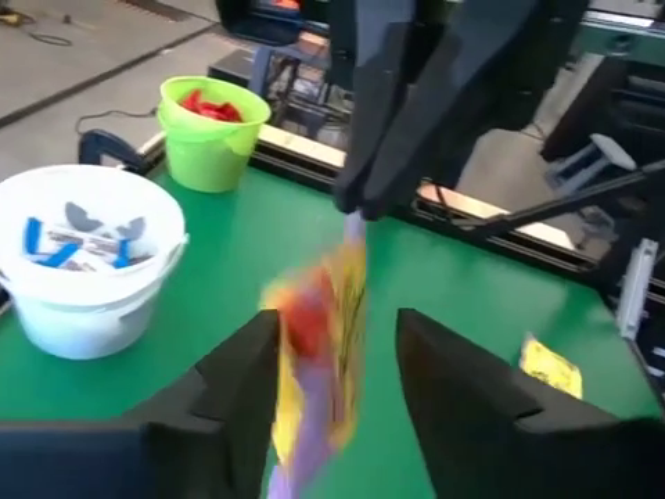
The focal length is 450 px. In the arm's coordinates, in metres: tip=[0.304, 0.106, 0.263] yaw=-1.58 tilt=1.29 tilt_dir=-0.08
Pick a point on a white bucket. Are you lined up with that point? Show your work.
White bucket: at (85, 257)
Where the gripper would land if lowered vertically: (312, 405)
Error right in the image ≈ -0.159 m
Error up in the image ≈ 0.238 m
Image right, in the arm's axes = (cos(yaw), sin(yaw)) = (cos(-1.58), sin(-1.58)) = (-0.009, -1.000)
Image up, in the arm's axes = (-sin(yaw), cos(yaw)) = (1.000, -0.009)
Move = error right × image right + error up × image up = -0.159 × (-0.009, -1.000) + 0.238 × (1.000, -0.009) = (0.239, 0.157) m
New position = tip + move = (0.304, 0.106) + (0.239, 0.157) = (0.543, 0.263) m
Length of the move = √(0.239² + 0.157²) = 0.286 m
Lined up (within 0.02 m)? 0.286 ≥ 0.02, so no
